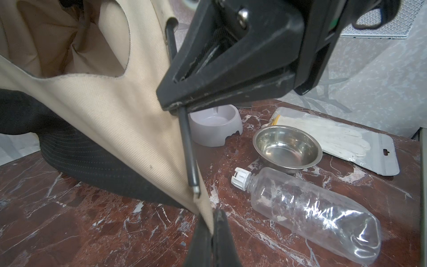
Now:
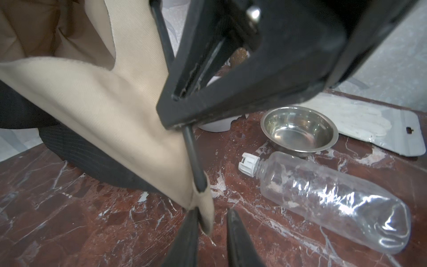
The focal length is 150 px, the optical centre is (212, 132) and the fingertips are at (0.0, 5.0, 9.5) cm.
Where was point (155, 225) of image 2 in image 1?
[149, 236]
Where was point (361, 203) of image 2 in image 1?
[339, 217]
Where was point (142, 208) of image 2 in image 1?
[137, 219]
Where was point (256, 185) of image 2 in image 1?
[247, 199]
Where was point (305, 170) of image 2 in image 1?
[291, 185]
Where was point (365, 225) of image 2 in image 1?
[343, 237]
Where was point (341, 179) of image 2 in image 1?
[322, 194]
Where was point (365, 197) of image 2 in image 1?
[342, 211]
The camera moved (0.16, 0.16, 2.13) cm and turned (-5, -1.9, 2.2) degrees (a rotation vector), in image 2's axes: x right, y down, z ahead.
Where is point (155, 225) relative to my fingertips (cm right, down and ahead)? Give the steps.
Match in image 1: (149, 236)
Lens distortion: small
Corrected for the turn = (149, 236) rotated by (5, 1.9, -2.2) degrees = (161, 219)
Disparity in x = 161 - 155 = 6 px, too small to triangulate
Estimated depth: about 23.0 cm
Right of the camera: about -8.7 cm
Down from the camera: about 13.4 cm
Offset = (right, down, depth) - fingertips = (-8.7, 13.4, 23.0) - (0.0, 5.0, 9.5) = (-8.7, 8.4, 13.5) cm
Would the fingertips close on that exact spot? no
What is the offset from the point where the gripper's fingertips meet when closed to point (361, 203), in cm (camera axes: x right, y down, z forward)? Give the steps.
Match in image 1: (339, 217)
Lens distortion: small
Corrected for the turn = (339, 217) rotated by (5, 1.9, -2.2) degrees = (345, 198)
Disparity in x = 345 - 361 = -16 px
Pixels from centre = 345 - 212 = 133 px
Depth = (focal length * move right - pixels from centre * move ahead) / disparity = (150 * 0.16 - 133 * 2.13) / (-16) = (24 - 283.29) / (-16) = -259.29 / (-16) = 16.2 cm
Right of the camera: about 16.2 cm
Down from the camera: about 7.2 cm
Offset = (right, down, depth) - fingertips = (16.2, 7.2, 16.2) - (0.0, 5.0, 9.5) = (16.2, 2.2, 6.7) cm
Would the fingertips close on that exact spot? no
